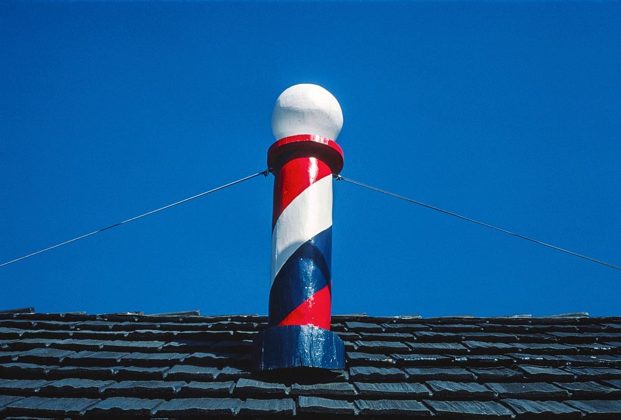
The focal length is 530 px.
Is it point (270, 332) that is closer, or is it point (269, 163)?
point (270, 332)

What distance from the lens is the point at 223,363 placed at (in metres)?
2.77

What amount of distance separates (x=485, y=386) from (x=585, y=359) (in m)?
0.75

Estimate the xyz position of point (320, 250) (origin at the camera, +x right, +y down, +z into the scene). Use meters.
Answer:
(0.06, 0.22, 2.91)

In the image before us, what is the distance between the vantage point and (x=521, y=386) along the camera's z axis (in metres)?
2.65

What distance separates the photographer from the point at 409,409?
2.37 metres

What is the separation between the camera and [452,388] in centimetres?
257

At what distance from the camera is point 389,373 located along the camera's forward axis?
8.74ft

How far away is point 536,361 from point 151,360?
210cm

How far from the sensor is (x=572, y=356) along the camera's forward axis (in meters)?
3.03

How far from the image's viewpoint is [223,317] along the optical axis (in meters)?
3.62

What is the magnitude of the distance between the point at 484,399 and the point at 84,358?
2077 mm

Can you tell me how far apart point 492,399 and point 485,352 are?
1.68 ft

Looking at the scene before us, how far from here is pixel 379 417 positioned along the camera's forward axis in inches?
93.3

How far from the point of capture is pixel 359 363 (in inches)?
110

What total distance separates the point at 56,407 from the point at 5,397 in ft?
1.05

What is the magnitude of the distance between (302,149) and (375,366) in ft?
4.23

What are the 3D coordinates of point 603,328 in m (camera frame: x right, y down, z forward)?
(1.93, 0.78, 3.46)

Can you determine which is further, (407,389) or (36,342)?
(36,342)

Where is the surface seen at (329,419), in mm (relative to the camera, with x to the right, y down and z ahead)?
(85, 937, 2355)
